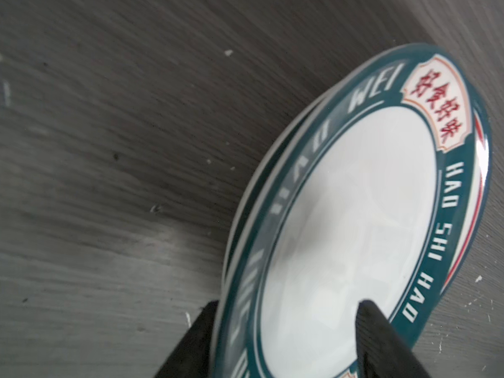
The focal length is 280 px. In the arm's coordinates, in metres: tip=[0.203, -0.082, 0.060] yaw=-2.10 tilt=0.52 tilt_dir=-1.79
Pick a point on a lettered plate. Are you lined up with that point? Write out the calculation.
Lettered plate: pixel (363, 219)
Spot straight below the gripper: (238, 243)
Gap right in the picture ≈ 0.062 m
Gap up in the picture ≈ 0.005 m
Picture right, in the arm's axes = (cos(yaw), sin(yaw)) = (cos(-2.10), sin(-2.10)) = (-0.505, -0.863)
Picture up, in the arm's axes = (-sin(yaw), cos(yaw)) = (0.863, -0.505)
Move = gap right * picture right + gap up * picture up = 0.062 * (-0.505, -0.863) + 0.005 * (0.863, -0.505) = (-0.027, -0.056) m
Target = tip + move = (0.203, -0.082) + (-0.027, -0.056) = (0.176, -0.138) m
Distance to move = sqrt((-0.027)^2 + (-0.056)^2) = 0.062 m
Lined up (within 0.02 m)? 0.062 >= 0.02, so no
